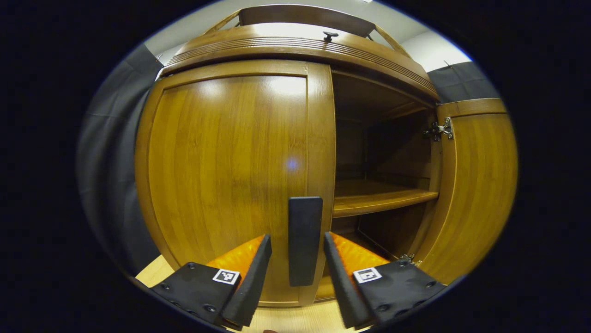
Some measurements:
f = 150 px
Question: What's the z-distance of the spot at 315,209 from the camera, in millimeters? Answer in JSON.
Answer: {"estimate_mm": 146}

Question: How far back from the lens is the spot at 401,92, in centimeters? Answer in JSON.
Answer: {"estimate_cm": 17.8}

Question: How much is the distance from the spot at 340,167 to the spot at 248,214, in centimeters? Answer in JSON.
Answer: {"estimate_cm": 41.8}

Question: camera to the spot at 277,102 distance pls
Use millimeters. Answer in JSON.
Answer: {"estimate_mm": 150}

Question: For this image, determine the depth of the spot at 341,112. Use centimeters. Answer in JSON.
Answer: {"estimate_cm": 39.1}

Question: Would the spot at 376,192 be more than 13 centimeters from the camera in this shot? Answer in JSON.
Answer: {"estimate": true}

